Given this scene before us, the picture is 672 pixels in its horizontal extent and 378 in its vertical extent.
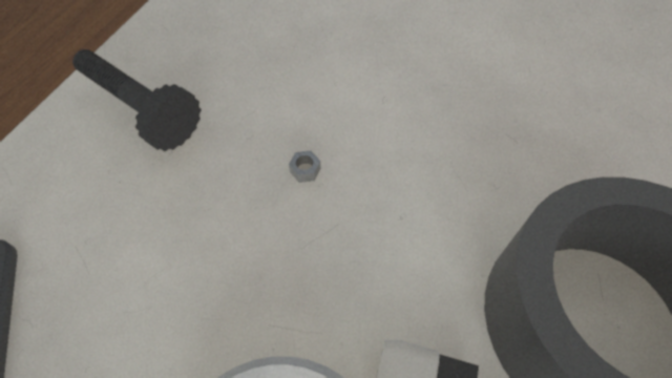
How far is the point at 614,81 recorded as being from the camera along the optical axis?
0.30m

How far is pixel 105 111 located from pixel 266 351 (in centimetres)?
18.9

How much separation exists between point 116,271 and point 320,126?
14.1 centimetres

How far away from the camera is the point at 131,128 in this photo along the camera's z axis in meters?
0.28

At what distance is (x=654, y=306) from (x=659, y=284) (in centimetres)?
1.1

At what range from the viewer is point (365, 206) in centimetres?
25.0

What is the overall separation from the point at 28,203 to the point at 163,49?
13.5 cm

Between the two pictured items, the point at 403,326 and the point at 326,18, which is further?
the point at 326,18

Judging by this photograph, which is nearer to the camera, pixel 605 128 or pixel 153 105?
pixel 153 105

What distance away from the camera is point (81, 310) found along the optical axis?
22.1 centimetres

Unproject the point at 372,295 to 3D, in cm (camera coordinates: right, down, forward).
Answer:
(1.8, 5.3, 22.3)

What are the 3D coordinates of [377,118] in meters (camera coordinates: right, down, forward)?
(0.026, -0.045, 0.284)

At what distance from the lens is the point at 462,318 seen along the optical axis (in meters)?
0.22

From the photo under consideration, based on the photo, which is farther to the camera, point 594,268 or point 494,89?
point 494,89

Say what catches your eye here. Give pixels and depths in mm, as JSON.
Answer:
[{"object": "nut", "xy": [301, 160], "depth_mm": 262}, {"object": "bolt", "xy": [160, 109], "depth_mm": 244}]

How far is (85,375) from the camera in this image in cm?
20.5

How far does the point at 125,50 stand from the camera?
31.9cm

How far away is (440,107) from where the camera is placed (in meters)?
0.29
